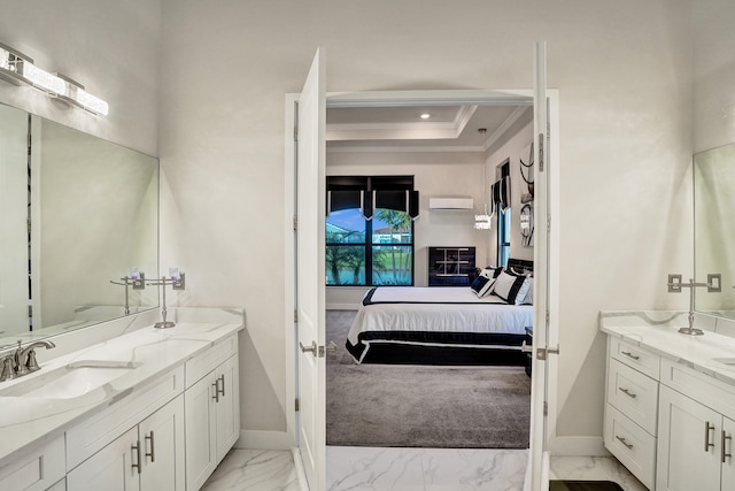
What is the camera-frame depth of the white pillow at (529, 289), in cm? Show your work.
Edges: (529, 276), (527, 304)
Real span across the line of sight ~ 31.5 cm
Apparent span = sqrt((529 - 527)**2 + (304 - 276)**2) = 28 px
Focal length ~ 380 px
Distance = focal length * real span / apparent span = 380 * 31.5 / 28 = 427.5 cm
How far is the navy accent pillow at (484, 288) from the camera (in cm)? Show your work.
Edges: (486, 276), (477, 297)
Real span across the line of sight ~ 30.6 cm
Apparent span = sqrt((486 - 477)**2 + (297 - 276)**2) = 23 px
Distance = focal length * real span / apparent span = 380 * 30.6 / 23 = 505.6 cm
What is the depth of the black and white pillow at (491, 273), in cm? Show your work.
Edges: (480, 272), (501, 273)
Real span across the line of sight ~ 29.1 cm
Apparent span = sqrt((501 - 480)**2 + (273 - 272)**2) = 21 px
Distance = focal length * real span / apparent span = 380 * 29.1 / 21 = 526.6 cm
